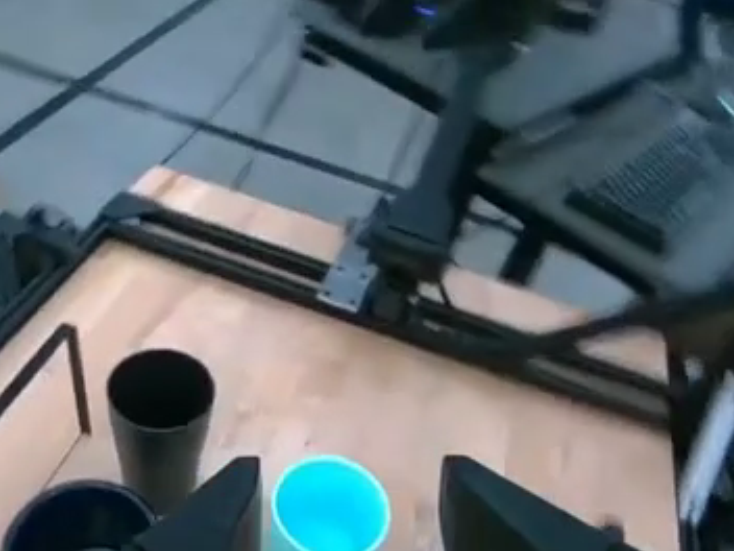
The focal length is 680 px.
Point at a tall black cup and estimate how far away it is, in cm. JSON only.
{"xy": [159, 385], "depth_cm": 52.3}
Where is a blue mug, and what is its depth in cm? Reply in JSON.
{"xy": [332, 504], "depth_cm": 52.5}
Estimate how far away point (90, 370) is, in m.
0.708
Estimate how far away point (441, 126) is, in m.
0.739
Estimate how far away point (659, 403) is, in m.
0.798
